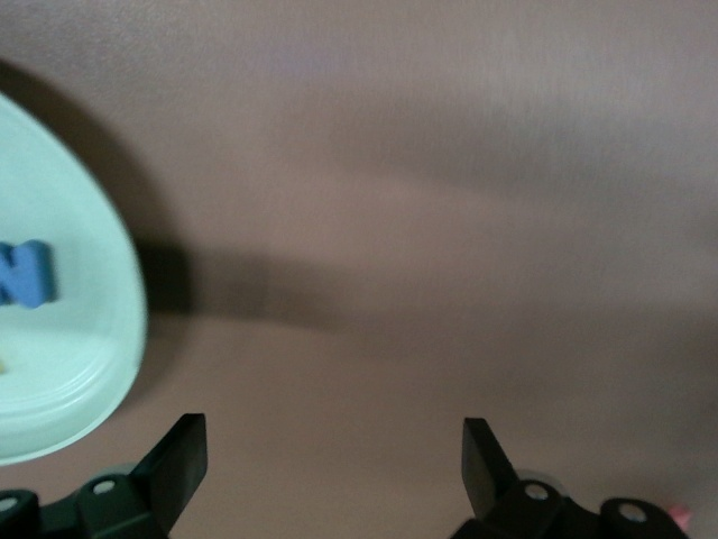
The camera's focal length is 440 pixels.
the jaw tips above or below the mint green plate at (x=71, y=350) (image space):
below
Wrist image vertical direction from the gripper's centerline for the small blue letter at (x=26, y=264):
up
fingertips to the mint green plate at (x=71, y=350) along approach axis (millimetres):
54
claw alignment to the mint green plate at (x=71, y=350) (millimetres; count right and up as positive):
(-136, 19)
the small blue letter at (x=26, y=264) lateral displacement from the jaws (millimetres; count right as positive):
-140
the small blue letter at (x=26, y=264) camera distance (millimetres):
193
